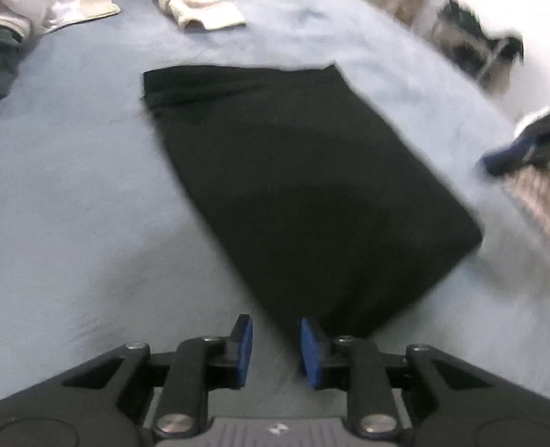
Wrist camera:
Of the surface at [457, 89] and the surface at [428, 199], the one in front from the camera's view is the surface at [428, 199].
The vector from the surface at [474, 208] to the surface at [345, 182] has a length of 169 millimeters.
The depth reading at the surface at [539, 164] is 209 millimeters.
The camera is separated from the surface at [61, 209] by 200 millimeters.
